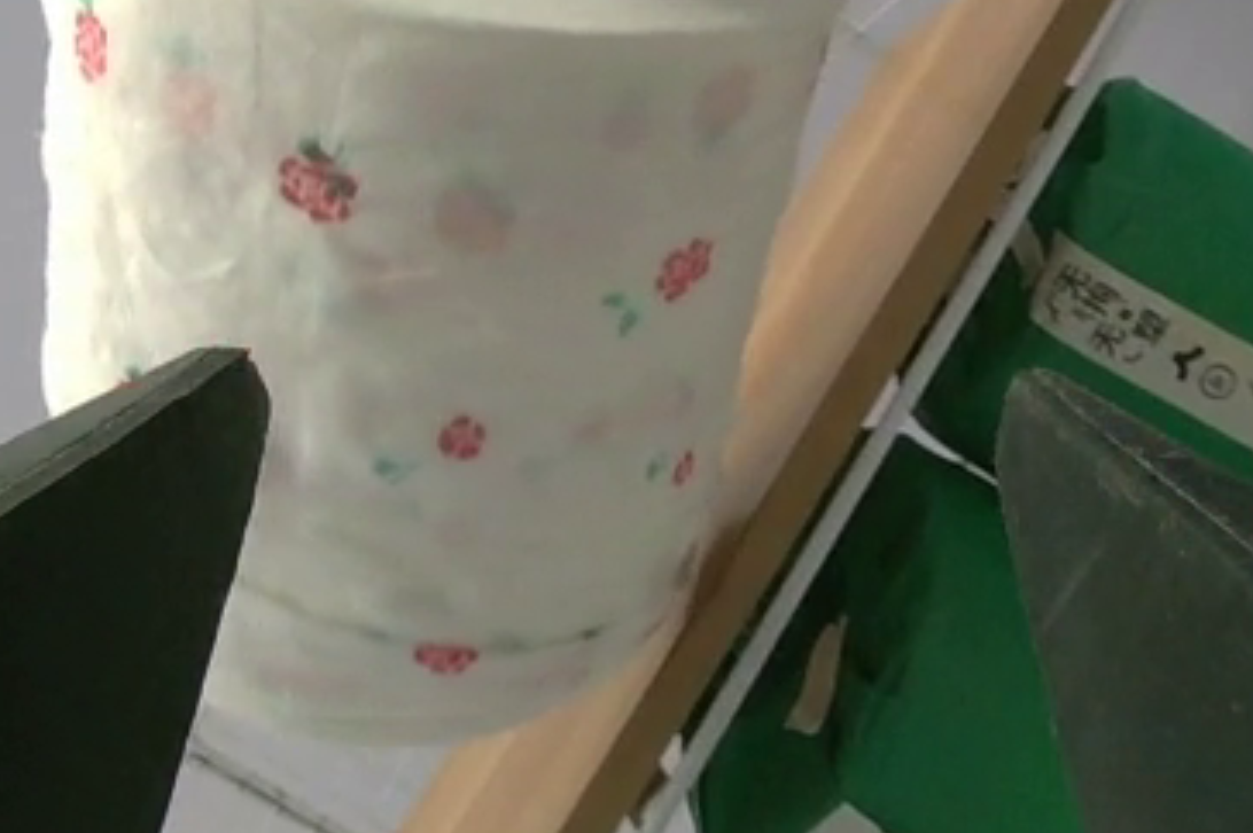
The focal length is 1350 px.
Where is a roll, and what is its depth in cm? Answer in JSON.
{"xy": [387, 139], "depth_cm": 14.9}
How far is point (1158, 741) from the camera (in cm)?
10.3
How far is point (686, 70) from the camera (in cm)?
15.3
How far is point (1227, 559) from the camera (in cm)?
9.1
